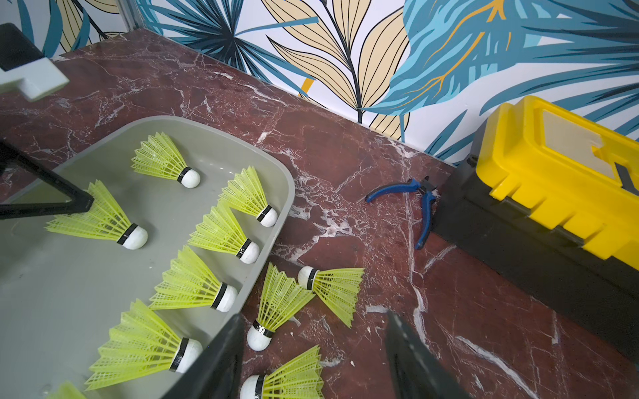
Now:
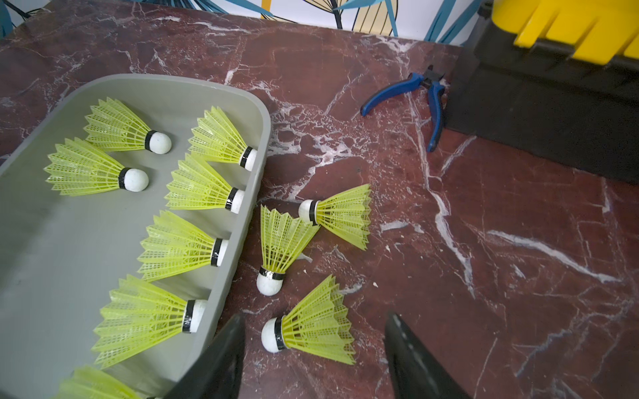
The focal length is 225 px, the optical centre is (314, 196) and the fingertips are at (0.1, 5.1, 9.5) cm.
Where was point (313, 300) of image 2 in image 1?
[298, 367]
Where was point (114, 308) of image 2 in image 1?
[121, 330]
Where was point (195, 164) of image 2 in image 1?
[223, 211]
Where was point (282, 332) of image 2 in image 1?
[262, 392]
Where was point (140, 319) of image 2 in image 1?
[139, 347]
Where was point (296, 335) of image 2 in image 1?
[276, 397]
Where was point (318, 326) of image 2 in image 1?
[299, 395]
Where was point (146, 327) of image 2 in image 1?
[141, 357]
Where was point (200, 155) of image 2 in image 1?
[227, 203]
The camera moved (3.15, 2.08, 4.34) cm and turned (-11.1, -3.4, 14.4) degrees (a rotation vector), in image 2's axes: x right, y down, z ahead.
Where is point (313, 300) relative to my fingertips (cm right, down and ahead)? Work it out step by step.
Match in image 1: (298, 367)
Lens distortion: small, but non-square pixels can throw off triangulation
Estimated depth ≈ 18.8 cm
Right of the camera ≈ -0.1 cm
Down from the camera ≈ 8.1 cm
From the fingertips = (right, down, depth) - fingertips = (-0.1, 8.1, 18.8) - (0.1, 5.1, 9.5) = (-0.2, 3.0, 9.3) cm
Would the fingertips close on that exact spot? no
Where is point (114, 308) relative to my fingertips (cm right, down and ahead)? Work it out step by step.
Match in image 1: (121, 330)
Lens distortion: small
With the camera's turn undone = (121, 330) rotated by (11.1, 3.4, -14.4) degrees = (189, 308)
Disparity in x = 189 - 114 = 75 px
Pixels from centre = 189 - 314 = -125 px
Depth = (focal length × move right - pixels from centre × move ahead) / disparity = (225 × 3.15 - (-125) × 4.34) / 75 = (708.75 - (-542.5)) / 75 = 1251.25 / 75 = 16.7 cm
Right of the camera ≈ -14.9 cm
Down from the camera ≈ 7.7 cm
From the fingertips = (right, down, depth) - fingertips = (-14.9, 7.7, 16.7) - (0.1, 5.1, 9.5) = (-15.0, 2.6, 7.2) cm
Would the fingertips close on that exact spot? no
